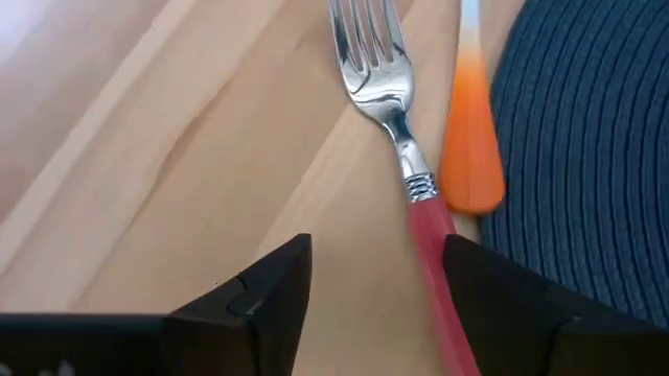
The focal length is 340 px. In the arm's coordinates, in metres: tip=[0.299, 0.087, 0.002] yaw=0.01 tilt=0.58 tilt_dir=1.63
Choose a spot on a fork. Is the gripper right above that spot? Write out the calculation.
Fork: at (379, 77)
Where the gripper would land: (366, 253)
Gap right in the image ≈ 0.007 m
Gap up in the image ≈ 0.070 m
Image right, in the arm's axes = (cos(yaw), sin(yaw)) = (cos(0.01), sin(0.01)) = (1.000, 0.010)
Image up, in the arm's axes = (-sin(yaw), cos(yaw)) = (-0.010, 1.000)
Move = gap right × image right + gap up × image up = 0.007 × (1.000, 0.010) + 0.070 × (-0.010, 1.000) = (0.006, 0.070) m
Target = tip + move = (0.299, 0.087) + (0.006, 0.070) = (0.305, 0.157) m
Distance to move = √(0.006² + 0.070²) = 0.070 m
Lined up (within 0.02 m)? 0.070 ≥ 0.02, so no
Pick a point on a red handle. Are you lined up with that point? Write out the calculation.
Red handle: at (431, 219)
Where the gripper would land: (366, 253)
Gap right in the image ≈ 0.024 m
Gap up in the image ≈ 0.012 m
Image right, in the arm's axes = (cos(yaw), sin(yaw)) = (cos(0.01), sin(0.01)) = (1.000, 0.010)
Image up, in the arm's axes = (-sin(yaw), cos(yaw)) = (-0.010, 1.000)
Move = gap right × image right + gap up × image up = 0.024 × (1.000, 0.010) + 0.012 × (-0.010, 1.000) = (0.024, 0.012) m
Target = tip + move = (0.299, 0.087) + (0.024, 0.012) = (0.323, 0.099) m
Distance to move = √(0.024² + 0.012²) = 0.027 m
Lined up (within 0.02 m)? 0.027 ≥ 0.02, so no
